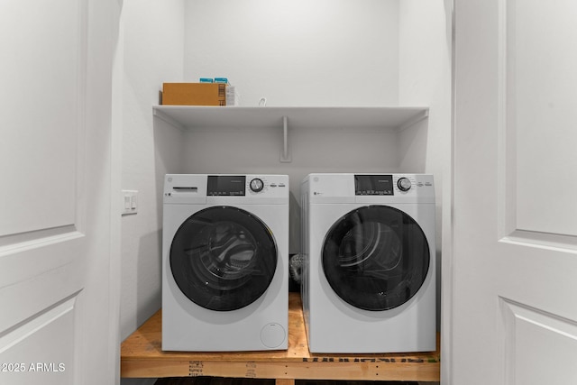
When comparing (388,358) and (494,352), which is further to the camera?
(388,358)

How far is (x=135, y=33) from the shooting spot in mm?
1497

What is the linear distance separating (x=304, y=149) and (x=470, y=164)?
4.07ft

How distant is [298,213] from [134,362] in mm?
1256

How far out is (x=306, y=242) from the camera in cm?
153

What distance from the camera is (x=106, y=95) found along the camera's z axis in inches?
45.0

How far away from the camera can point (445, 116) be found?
1.29m

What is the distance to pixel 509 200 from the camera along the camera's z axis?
92 centimetres

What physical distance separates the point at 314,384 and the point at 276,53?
7.11 feet

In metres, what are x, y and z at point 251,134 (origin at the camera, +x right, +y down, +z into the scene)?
(-0.27, -0.42, 2.17)

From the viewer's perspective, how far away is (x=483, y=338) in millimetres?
1016

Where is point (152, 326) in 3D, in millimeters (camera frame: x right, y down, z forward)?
(-712, 705, 1570)

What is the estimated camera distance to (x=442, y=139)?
4.79 feet

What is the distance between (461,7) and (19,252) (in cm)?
162

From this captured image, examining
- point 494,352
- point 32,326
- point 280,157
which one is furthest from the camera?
point 280,157

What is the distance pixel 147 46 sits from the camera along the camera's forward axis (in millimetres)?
1620

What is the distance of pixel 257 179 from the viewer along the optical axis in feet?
4.56

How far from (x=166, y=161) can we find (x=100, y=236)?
0.84 m

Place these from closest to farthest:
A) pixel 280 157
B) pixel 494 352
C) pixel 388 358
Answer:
pixel 494 352 < pixel 388 358 < pixel 280 157

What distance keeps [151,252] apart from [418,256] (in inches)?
55.3

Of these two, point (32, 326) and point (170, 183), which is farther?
point (170, 183)

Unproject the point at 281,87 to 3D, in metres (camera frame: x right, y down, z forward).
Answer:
(-0.05, -0.76, 2.18)

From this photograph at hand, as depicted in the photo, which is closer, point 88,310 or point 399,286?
point 88,310
